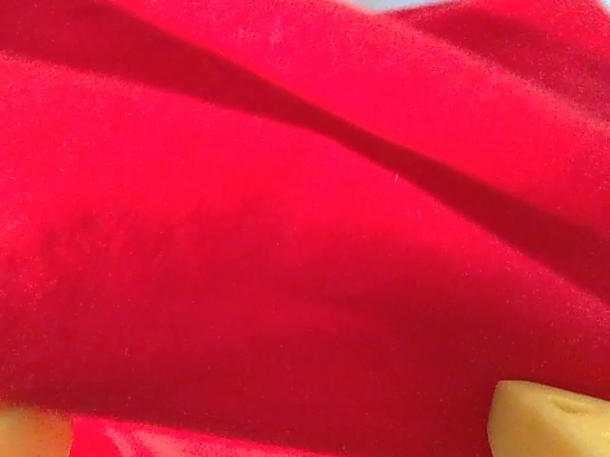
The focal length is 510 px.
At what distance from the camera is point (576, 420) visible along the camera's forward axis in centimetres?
7.7

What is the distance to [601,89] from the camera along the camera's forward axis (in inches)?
6.34

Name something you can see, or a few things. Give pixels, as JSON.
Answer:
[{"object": "shirt", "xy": [253, 197]}]

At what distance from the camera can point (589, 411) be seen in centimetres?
8.0

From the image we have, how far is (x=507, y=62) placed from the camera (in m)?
0.158

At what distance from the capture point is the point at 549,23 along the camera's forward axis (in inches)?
6.23

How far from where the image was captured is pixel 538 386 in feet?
0.291

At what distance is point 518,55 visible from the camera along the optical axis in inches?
6.25
